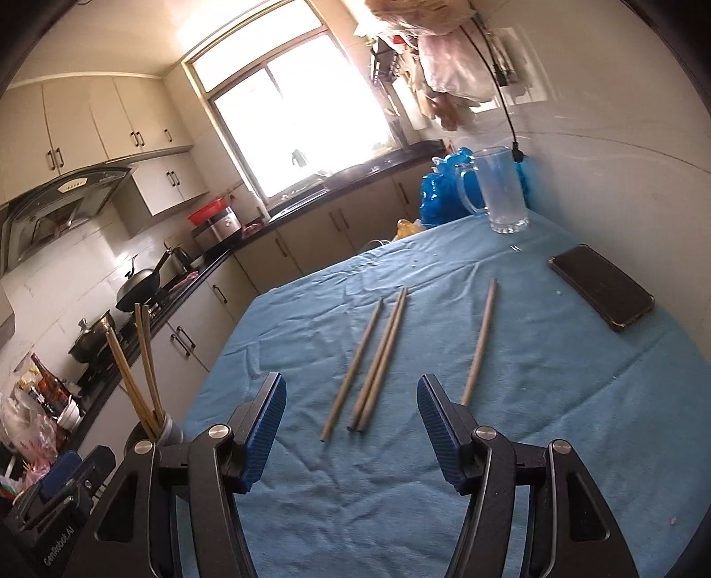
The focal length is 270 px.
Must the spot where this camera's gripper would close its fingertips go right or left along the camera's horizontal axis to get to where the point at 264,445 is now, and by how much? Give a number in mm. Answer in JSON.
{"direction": "left", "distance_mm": 31}

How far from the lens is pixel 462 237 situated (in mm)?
493

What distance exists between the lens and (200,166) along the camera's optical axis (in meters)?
1.830

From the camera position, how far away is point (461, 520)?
14.0 centimetres

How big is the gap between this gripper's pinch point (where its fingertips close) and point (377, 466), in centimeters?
13.5

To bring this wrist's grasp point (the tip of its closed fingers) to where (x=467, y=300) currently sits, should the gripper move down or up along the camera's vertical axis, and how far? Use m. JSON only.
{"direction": "up", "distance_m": 0.046}

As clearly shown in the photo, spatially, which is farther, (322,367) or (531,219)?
(531,219)

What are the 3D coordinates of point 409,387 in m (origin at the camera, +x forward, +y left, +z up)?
(0.273, -0.061, -0.084)

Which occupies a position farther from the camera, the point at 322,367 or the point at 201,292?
the point at 201,292

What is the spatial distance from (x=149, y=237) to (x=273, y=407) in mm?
2141

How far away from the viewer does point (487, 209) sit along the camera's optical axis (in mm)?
454

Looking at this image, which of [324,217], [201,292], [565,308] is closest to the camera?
[565,308]

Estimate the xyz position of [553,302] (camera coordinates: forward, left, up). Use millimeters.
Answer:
(262, -243, 6)

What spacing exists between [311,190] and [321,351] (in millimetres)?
1828

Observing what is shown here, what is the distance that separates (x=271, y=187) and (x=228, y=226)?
647 mm

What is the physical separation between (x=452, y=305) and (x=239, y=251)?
5.281 ft

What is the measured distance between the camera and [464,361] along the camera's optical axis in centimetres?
26.7

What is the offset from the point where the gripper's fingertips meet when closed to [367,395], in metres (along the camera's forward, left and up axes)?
(0.155, -0.017, -0.059)

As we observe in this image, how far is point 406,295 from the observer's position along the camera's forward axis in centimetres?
41.0

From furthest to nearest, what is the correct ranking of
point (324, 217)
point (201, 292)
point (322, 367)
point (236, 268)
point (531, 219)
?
point (236, 268) > point (324, 217) > point (201, 292) > point (531, 219) > point (322, 367)

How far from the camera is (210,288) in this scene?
138.3 cm

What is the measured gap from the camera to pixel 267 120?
1.731 m

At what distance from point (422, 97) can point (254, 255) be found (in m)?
1.343

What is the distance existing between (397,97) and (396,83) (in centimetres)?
13.9

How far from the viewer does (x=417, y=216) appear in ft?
4.793

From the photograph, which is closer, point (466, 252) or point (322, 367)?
point (322, 367)

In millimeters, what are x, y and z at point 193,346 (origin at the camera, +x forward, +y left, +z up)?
(1147, 751, -187)
